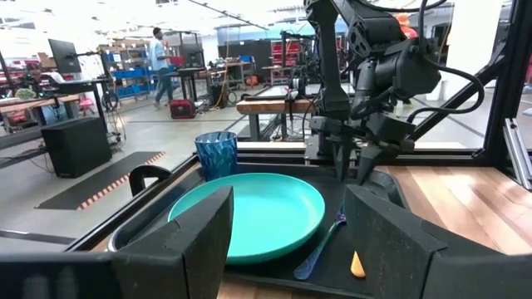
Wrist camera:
Input: Would a 0.1 m slot accommodate the dark-blue cup seen at (x=217, y=142) widthwise? True or false?
Output: True.
Input: Give an estimate of the distance between the fork seen at (x=303, y=270) and the plate seen at (x=279, y=204). I need it in metres.
Output: 0.165
Input: I'm trying to figure out if the fork seen at (x=303, y=270) or the dark-blue cup seen at (x=217, y=142) is closer to the camera. Which?
Output: fork
